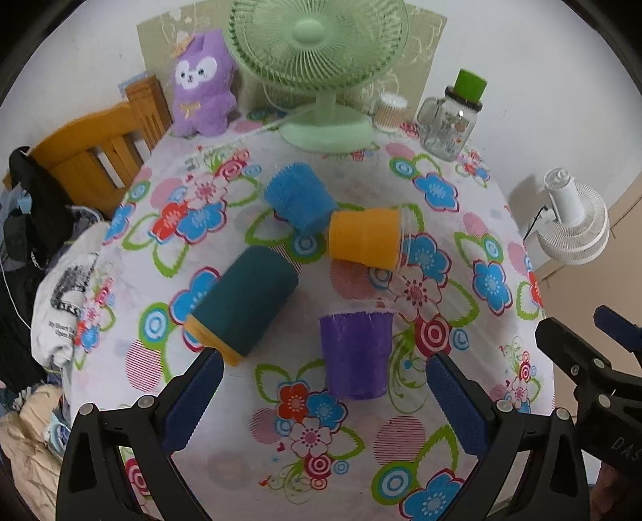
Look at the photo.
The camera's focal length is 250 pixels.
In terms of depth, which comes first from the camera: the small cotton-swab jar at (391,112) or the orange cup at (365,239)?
orange cup
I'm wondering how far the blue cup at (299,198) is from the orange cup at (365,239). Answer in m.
0.086
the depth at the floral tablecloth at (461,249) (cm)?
31.5
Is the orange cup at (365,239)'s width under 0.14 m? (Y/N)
Y.
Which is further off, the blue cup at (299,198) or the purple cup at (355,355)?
blue cup
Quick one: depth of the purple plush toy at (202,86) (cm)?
29.6
